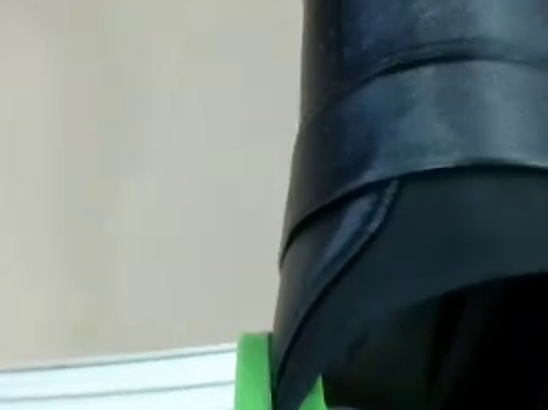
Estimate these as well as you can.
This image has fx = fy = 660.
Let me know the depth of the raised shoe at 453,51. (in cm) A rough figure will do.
11 cm.
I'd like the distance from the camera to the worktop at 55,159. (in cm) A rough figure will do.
42 cm.
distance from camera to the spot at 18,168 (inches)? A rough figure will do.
17 in.
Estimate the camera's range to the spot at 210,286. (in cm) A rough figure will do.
42 cm.
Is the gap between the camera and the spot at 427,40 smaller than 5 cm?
Nope.
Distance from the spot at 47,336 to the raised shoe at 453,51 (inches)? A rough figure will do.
15 in.
